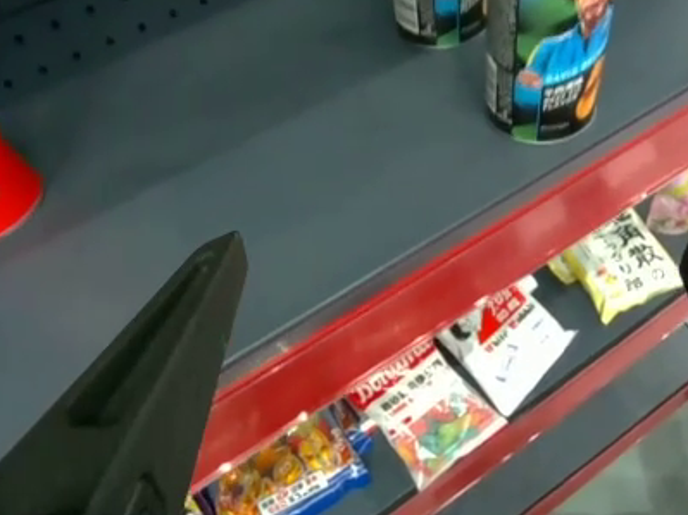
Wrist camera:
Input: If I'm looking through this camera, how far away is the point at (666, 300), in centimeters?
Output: 68.0 cm
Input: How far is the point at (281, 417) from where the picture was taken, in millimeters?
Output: 292 mm
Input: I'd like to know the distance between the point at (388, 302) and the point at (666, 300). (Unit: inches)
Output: 21.9 in
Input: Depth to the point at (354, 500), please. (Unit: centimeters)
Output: 62.3 cm
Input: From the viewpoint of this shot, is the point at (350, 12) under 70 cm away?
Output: yes
